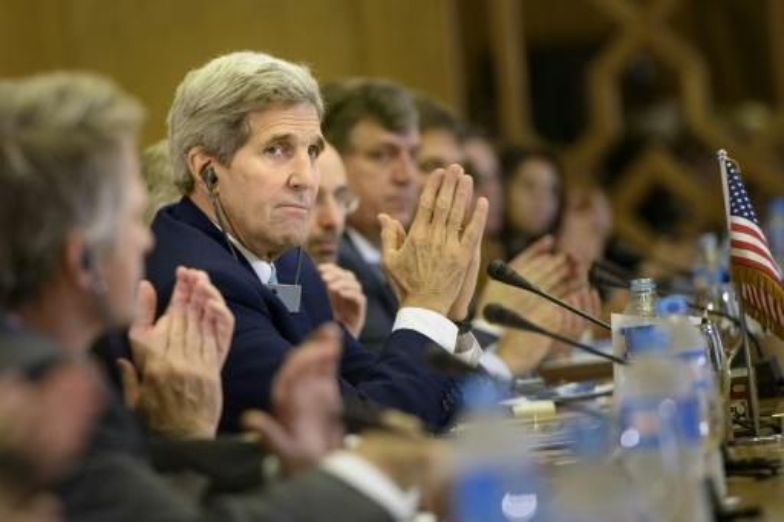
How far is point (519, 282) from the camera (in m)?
5.99
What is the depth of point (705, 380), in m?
4.68
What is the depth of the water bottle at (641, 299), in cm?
614.8
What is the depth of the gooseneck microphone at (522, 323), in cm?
473.0
